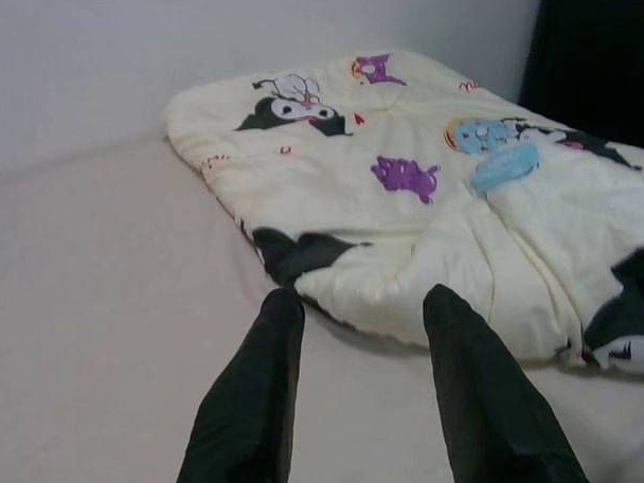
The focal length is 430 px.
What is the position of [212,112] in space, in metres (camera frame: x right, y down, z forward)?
(-0.195, -0.230, 0.773)

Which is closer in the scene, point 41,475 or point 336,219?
point 41,475

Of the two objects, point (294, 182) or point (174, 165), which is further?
point (174, 165)

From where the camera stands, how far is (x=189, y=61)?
810 mm

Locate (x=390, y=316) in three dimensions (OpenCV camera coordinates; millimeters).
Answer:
(63, 68, 394)

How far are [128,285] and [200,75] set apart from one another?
477 millimetres

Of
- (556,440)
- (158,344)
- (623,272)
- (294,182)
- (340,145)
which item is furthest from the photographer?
(340,145)

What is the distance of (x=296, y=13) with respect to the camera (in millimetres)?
847

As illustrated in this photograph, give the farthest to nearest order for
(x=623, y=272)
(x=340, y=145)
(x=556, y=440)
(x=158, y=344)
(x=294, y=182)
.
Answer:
(x=340, y=145) > (x=294, y=182) > (x=158, y=344) > (x=623, y=272) > (x=556, y=440)

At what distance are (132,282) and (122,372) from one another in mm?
131

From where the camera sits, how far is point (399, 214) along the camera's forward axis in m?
0.551

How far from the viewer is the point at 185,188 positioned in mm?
697

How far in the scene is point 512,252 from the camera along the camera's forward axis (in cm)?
40.4

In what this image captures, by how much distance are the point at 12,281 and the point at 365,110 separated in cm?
60.6

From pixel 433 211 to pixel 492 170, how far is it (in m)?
0.102

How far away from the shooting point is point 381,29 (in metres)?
0.945

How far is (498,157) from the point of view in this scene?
1.611 ft

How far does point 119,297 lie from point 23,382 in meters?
0.125

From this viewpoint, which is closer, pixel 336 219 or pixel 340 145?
pixel 336 219

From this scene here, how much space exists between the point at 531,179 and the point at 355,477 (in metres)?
0.330

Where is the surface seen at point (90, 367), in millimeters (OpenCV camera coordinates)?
(-238, 130, 450)

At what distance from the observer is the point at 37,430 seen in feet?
1.315

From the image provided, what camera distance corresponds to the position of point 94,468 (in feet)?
1.221
